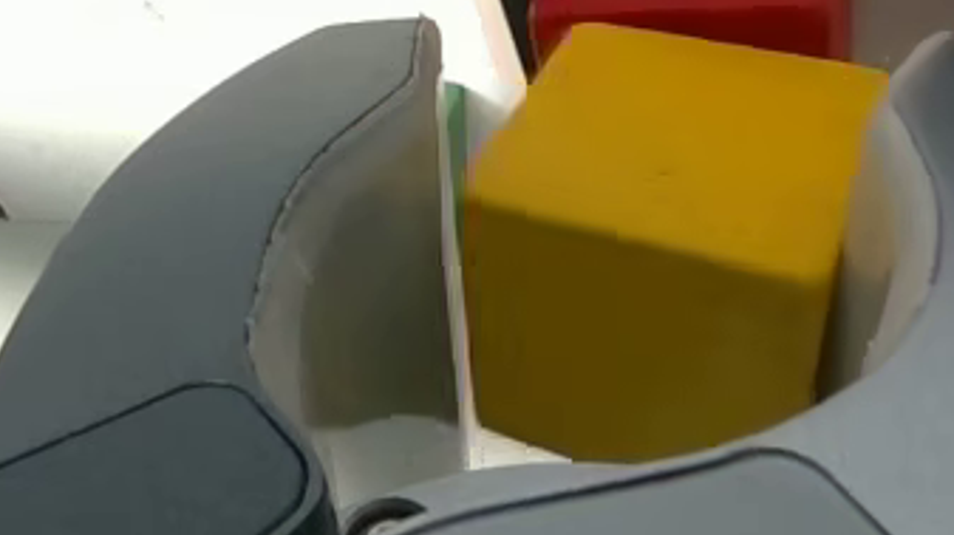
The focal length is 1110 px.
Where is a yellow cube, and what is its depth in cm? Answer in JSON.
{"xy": [652, 208], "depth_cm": 10.9}
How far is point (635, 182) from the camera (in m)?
0.11
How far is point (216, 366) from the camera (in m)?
0.08
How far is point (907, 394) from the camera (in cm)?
6.5
